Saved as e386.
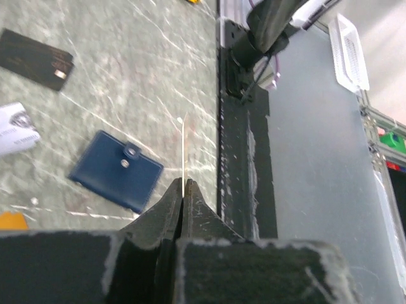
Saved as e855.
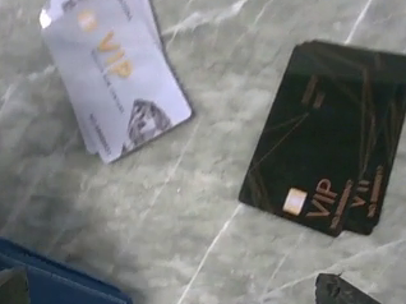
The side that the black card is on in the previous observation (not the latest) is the left.
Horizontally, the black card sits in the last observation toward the right.
